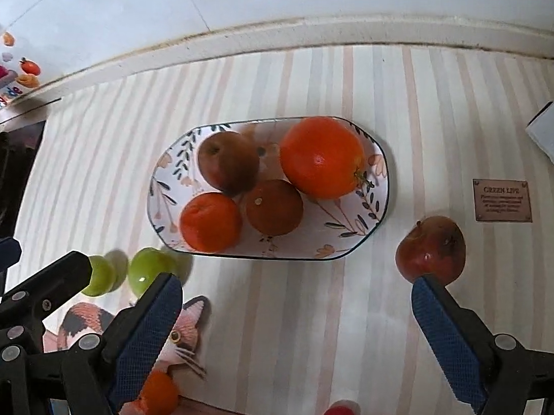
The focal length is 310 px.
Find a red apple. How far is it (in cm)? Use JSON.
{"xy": [228, 161], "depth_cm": 30.8}
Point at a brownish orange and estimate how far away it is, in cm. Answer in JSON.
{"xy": [274, 208], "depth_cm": 28.8}
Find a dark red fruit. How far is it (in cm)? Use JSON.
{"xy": [431, 250], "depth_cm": 24.0}
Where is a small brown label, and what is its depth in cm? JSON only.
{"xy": [502, 200], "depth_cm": 29.5}
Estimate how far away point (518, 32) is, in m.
0.324
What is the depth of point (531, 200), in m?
0.286
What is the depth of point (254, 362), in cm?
29.0
